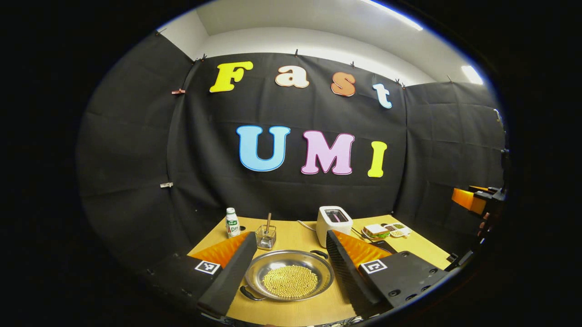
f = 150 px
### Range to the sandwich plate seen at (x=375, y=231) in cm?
58.3 centimeters

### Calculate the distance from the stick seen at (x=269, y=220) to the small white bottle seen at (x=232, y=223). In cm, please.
17.6 centimeters

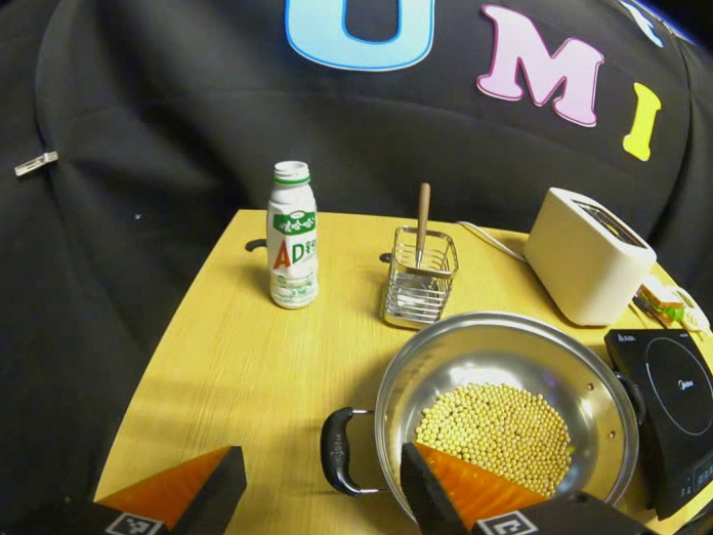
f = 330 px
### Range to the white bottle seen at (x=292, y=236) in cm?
35.5 centimeters

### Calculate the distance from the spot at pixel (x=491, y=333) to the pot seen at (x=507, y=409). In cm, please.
9.8 centimeters

